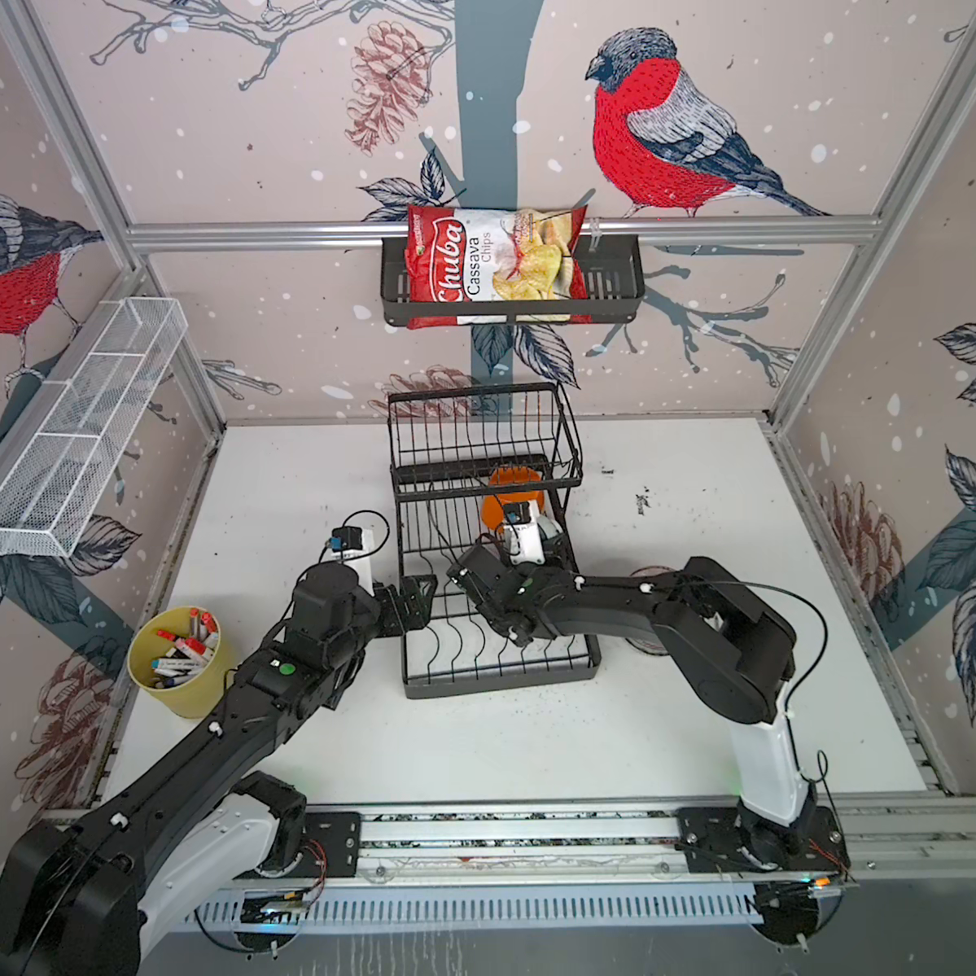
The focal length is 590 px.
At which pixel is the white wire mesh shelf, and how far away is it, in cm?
(127, 352), 90.2 cm
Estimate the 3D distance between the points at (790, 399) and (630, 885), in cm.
94.8
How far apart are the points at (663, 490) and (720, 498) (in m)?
0.11
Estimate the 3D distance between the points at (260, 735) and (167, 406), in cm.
75.4
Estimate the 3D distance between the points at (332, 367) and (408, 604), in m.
0.61
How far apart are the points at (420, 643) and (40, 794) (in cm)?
52.8
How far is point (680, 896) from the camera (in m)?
0.71
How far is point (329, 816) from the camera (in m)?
0.76
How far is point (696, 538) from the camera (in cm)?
106.2
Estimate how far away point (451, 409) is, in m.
1.27
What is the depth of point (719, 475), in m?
1.16
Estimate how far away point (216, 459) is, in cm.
120.0
